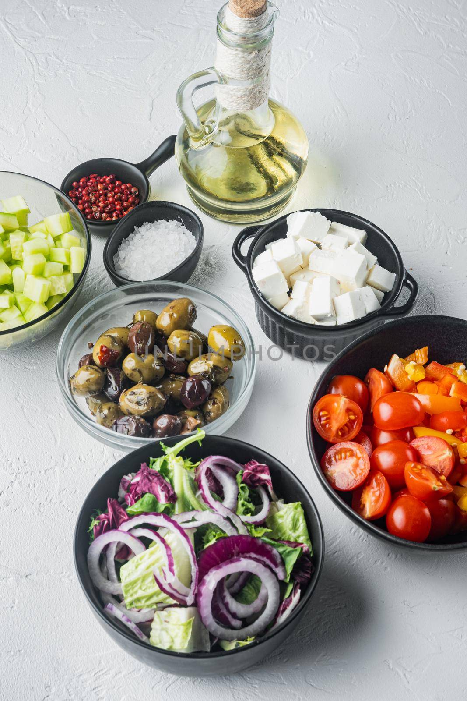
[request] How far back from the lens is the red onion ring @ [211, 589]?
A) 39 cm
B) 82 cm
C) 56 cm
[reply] C)
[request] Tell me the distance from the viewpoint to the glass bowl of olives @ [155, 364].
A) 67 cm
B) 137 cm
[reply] A)
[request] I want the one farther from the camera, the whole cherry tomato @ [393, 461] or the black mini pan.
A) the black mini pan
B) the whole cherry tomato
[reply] A)
